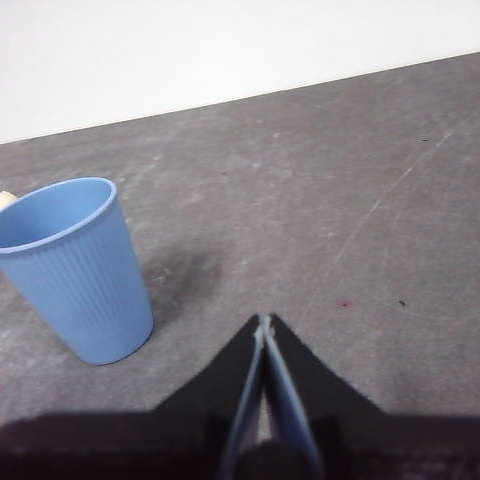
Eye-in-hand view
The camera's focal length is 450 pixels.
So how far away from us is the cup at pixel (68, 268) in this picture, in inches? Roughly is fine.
10
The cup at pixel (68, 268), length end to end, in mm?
122
